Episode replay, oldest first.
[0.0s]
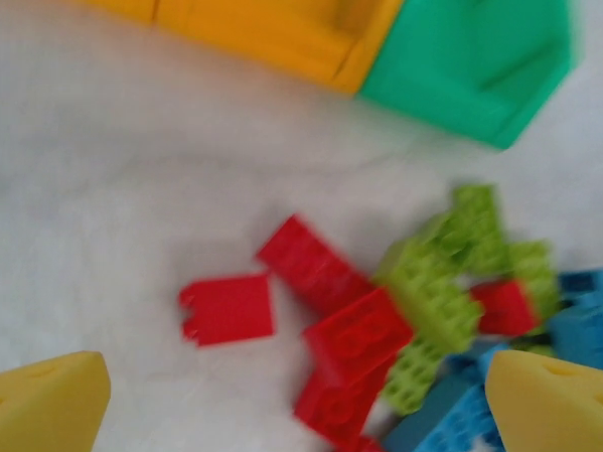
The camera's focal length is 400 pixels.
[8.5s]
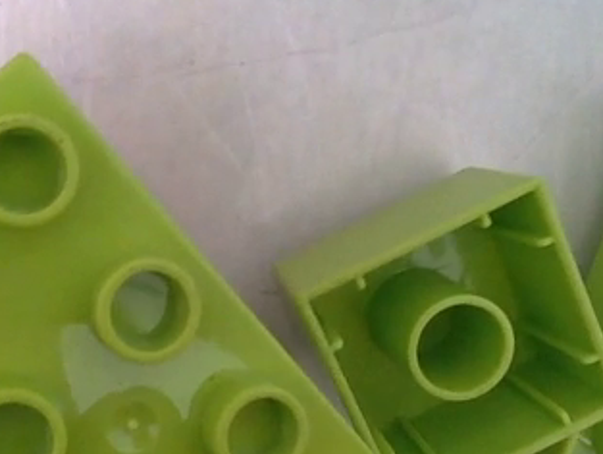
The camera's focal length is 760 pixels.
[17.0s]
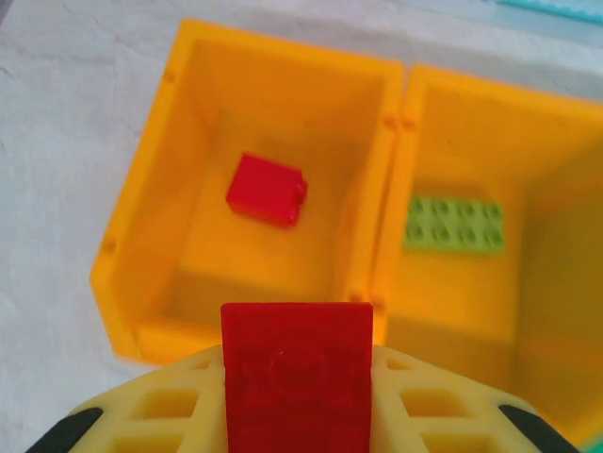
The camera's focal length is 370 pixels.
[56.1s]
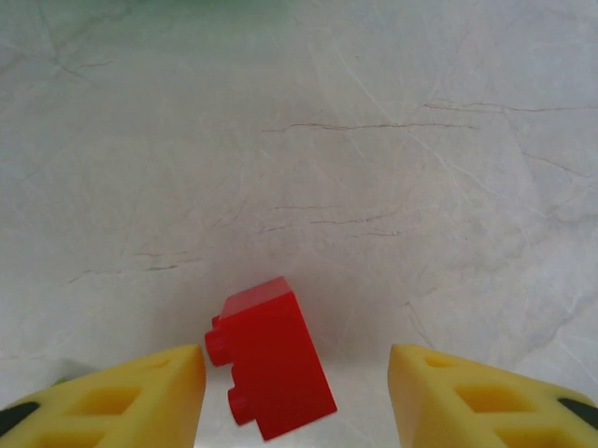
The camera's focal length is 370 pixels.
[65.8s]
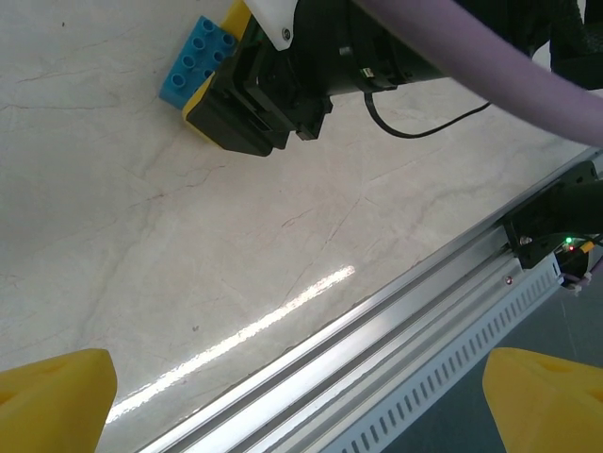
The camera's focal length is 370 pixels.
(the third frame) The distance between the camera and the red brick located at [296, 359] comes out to 62 millimetres.
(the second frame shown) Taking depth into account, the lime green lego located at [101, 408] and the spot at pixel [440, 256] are 53 millimetres apart.
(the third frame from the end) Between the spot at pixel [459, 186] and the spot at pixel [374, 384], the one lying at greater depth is the spot at pixel [459, 186].
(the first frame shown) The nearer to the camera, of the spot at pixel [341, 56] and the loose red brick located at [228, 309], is the loose red brick located at [228, 309].
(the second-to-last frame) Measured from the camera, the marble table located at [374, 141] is 123 millimetres away.
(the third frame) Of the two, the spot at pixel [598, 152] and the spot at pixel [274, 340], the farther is the spot at pixel [598, 152].
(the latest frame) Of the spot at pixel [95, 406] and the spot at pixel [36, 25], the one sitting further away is the spot at pixel [36, 25].
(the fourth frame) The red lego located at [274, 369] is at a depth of 86 millimetres.
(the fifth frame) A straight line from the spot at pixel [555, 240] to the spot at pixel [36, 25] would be 541 millimetres long.
